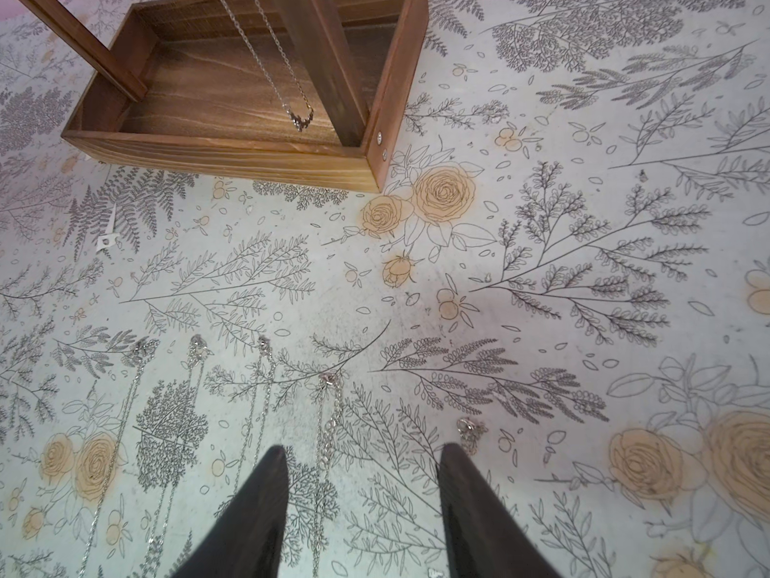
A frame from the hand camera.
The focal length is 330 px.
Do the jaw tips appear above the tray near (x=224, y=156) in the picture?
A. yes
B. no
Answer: B
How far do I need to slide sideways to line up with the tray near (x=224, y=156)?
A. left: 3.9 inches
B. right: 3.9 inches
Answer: A
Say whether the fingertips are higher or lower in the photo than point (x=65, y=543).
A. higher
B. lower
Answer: A
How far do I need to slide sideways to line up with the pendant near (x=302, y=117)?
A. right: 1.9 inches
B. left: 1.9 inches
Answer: B
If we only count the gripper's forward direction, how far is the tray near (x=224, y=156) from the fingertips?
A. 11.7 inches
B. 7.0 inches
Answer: B
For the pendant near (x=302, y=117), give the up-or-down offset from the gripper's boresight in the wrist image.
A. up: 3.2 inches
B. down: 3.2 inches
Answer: A
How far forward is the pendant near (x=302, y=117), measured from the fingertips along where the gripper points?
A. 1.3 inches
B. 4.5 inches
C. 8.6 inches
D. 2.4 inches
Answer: C
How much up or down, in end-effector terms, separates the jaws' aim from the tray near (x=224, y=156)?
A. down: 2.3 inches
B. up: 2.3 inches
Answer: B
